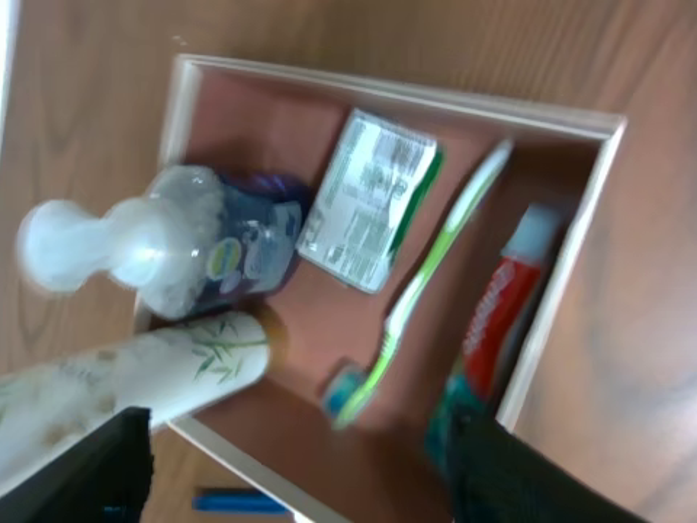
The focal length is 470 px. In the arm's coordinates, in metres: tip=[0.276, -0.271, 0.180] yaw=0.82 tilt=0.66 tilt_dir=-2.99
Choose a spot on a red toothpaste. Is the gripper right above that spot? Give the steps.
Red toothpaste: pixel (504, 313)
Spot straight below the gripper: (469, 307)
Offset right in the image ≈ 0.021 m
Offset up in the image ≈ 0.004 m
Image right, in the arm's axes = (cos(yaw), sin(yaw)) = (cos(0.82), sin(0.82)) = (0.682, 0.731)
Image up, in the arm's axes = (-sin(yaw), cos(yaw)) = (-0.731, 0.682)
Move = offset right · image right + offset up · image up = 0.021 · (0.682, 0.731) + 0.004 · (-0.731, 0.682) = (0.011, 0.018) m
New position = tip + move = (0.276, -0.271) + (0.011, 0.018) = (0.287, -0.253) m
Distance to move = √(0.011² + 0.018²) = 0.021 m
Lined up (within 0.02 m)? 0.021 ≥ 0.02, so no
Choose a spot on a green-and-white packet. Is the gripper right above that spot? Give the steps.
Green-and-white packet: pixel (369, 199)
Spot straight below the gripper: (469, 307)
Offset right in the image ≈ -0.048 m
Offset up in the image ≈ 0.058 m
Image right, in the arm's axes = (cos(yaw), sin(yaw)) = (cos(0.82), sin(0.82)) = (0.682, 0.731)
Image up, in the arm's axes = (-sin(yaw), cos(yaw)) = (-0.731, 0.682)
Move = offset right · image right + offset up · image up = -0.048 · (0.682, 0.731) + 0.058 · (-0.731, 0.682) = (-0.075, 0.004) m
New position = tip + move = (0.276, -0.271) + (-0.075, 0.004) = (0.201, -0.267) m
Distance to move = √((-0.075)² + 0.004²) = 0.075 m
Lined up (within 0.02 m)? 0.075 ≥ 0.02, so no
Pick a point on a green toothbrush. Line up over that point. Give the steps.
Green toothbrush: pixel (420, 282)
Spot straight below the gripper: (469, 307)
Offset right in the image ≈ -0.024 m
Offset up in the image ≈ 0.014 m
Image right, in the arm's axes = (cos(yaw), sin(yaw)) = (cos(0.82), sin(0.82)) = (0.682, 0.731)
Image up, in the arm's axes = (-sin(yaw), cos(yaw)) = (-0.731, 0.682)
Move = offset right · image right + offset up · image up = -0.024 · (0.682, 0.731) + 0.014 · (-0.731, 0.682) = (-0.027, -0.008) m
New position = tip + move = (0.276, -0.271) + (-0.027, -0.008) = (0.249, -0.279) m
Distance to move = √((-0.027)² + (-0.008)²) = 0.028 m
Lined up already (within 0.02 m)? 0.028 ≥ 0.02, so no
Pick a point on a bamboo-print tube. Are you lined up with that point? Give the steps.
Bamboo-print tube: pixel (83, 406)
Spot straight below the gripper: (469, 307)
Offset right in the image ≈ -0.119 m
Offset up in the image ≈ -0.032 m
Image right, in the arm's axes = (cos(yaw), sin(yaw)) = (cos(0.82), sin(0.82)) = (0.682, 0.731)
Image up, in the arm's axes = (-sin(yaw), cos(yaw)) = (-0.731, 0.682)
Move = offset right · image right + offset up · image up = -0.119 · (0.682, 0.731) + (-0.032) · (-0.731, 0.682) = (-0.058, -0.109) m
New position = tip + move = (0.276, -0.271) + (-0.058, -0.109) = (0.218, -0.380) m
Distance to move = √((-0.058)² + (-0.109)²) = 0.123 m
Lined up (within 0.02 m)? 0.123 ≥ 0.02, so no
